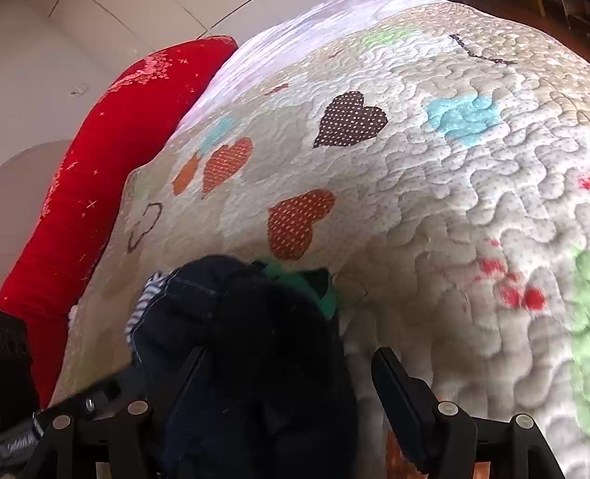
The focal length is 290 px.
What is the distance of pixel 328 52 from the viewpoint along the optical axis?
40.4 cm

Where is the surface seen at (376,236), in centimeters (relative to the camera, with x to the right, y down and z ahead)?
(4.7, -0.3, 16.0)

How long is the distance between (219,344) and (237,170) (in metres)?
0.238

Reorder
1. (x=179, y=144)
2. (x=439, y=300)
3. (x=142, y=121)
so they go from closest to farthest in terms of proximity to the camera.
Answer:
(x=439, y=300) → (x=179, y=144) → (x=142, y=121)

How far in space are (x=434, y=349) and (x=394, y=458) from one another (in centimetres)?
5.1

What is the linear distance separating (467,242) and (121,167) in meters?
0.751

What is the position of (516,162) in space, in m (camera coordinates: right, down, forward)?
(0.126, -0.049, 0.123)

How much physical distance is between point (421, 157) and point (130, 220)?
1.832ft

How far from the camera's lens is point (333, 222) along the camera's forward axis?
0.608 ft

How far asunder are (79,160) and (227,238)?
590 millimetres

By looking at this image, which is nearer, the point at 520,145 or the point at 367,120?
the point at 520,145

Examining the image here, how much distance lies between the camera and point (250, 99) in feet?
1.502

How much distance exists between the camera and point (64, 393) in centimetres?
32.9

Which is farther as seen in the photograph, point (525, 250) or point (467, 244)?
point (467, 244)

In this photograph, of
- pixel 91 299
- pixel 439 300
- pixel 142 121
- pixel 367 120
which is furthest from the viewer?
pixel 142 121

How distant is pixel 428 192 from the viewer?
155 millimetres

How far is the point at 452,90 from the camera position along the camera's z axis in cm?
18.0

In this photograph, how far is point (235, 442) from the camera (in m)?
0.092

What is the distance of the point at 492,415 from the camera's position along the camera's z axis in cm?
7.6

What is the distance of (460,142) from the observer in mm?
156

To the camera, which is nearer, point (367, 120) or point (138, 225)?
point (367, 120)

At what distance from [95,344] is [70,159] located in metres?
0.512

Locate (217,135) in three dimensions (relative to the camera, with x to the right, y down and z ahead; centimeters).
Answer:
(-12.5, -17.2, 43.2)
